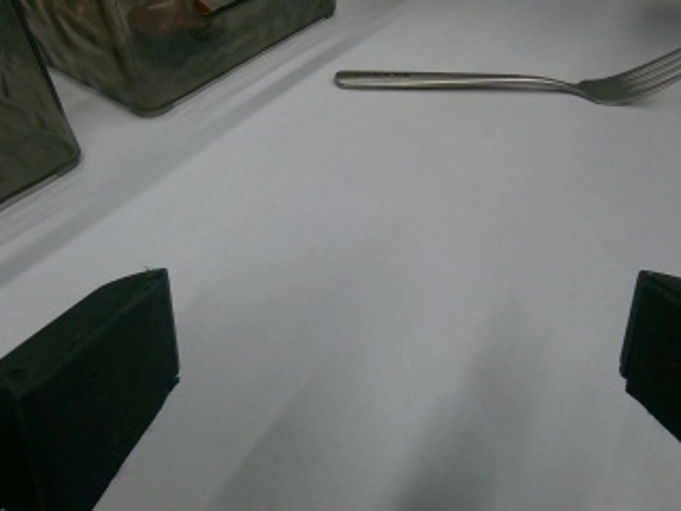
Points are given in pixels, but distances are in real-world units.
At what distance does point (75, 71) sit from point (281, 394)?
182 mm

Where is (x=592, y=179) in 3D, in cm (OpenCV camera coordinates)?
(11.4, -3.4, 20.4)

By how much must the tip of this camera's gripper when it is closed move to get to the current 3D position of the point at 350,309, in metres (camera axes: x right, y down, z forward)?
(-0.011, 0.010, 0.040)

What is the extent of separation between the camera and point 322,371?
139mm

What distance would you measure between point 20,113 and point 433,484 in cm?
17.7

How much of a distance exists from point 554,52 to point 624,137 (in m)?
0.086

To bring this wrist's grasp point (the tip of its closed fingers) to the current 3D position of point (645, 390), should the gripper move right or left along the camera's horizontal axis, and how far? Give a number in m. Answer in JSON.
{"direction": "right", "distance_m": 0.041}

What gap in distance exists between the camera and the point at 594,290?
0.164 meters

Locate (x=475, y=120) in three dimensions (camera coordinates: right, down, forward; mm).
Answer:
(67, -67, 227)

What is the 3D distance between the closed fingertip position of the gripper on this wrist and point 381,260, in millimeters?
55

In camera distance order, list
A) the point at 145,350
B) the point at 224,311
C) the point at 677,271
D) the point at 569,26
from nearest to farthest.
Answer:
the point at 145,350
the point at 224,311
the point at 677,271
the point at 569,26

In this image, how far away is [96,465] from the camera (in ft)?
0.220

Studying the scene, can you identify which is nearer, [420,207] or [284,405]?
[284,405]

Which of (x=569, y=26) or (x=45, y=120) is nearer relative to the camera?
(x=45, y=120)

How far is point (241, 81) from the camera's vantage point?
9.23 inches

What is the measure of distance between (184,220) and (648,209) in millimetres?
192

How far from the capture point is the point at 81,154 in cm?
19.4

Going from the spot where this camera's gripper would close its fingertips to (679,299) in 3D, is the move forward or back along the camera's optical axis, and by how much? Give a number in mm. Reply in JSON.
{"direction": "back", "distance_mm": 41}

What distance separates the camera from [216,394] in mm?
133

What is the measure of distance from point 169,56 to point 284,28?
7.8 cm

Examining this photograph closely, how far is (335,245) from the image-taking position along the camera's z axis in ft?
0.561

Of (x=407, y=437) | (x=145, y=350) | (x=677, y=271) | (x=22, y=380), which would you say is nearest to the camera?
(x=22, y=380)

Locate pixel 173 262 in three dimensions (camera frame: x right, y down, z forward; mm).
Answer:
(-57, 3, 162)

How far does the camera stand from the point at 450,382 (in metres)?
0.139

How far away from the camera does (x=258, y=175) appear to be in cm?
19.2

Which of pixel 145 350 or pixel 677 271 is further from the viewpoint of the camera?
pixel 677 271

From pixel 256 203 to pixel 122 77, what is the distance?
0.270ft
